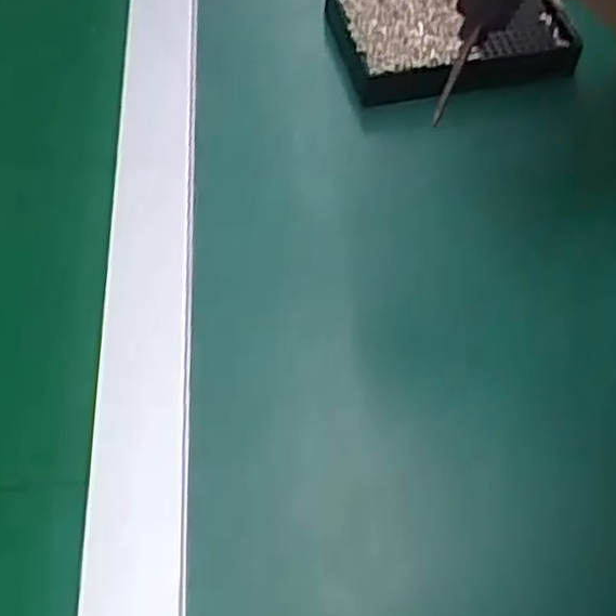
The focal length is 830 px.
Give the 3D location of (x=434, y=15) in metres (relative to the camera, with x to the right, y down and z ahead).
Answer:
(0.077, -0.179, 0.500)

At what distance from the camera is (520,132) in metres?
0.488

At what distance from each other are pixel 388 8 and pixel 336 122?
0.078m

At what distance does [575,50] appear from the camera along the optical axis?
0.495m

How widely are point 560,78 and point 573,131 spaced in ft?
0.125

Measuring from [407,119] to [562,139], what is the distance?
9.2 cm

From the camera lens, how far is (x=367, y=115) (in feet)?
1.588

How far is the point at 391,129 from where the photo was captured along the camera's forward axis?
0.486 m

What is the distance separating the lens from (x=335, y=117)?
484mm

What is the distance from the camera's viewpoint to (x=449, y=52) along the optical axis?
19.10 inches

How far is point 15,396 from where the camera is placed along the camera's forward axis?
480mm

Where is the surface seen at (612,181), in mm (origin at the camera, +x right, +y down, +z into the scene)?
(185, -77, 503)

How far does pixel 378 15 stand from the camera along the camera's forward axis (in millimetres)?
489

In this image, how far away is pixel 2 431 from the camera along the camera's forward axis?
474 mm

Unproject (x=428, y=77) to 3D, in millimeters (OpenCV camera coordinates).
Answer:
(70, -134, 477)

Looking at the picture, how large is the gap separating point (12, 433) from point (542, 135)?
353 millimetres

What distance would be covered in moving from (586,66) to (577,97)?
2.0 cm
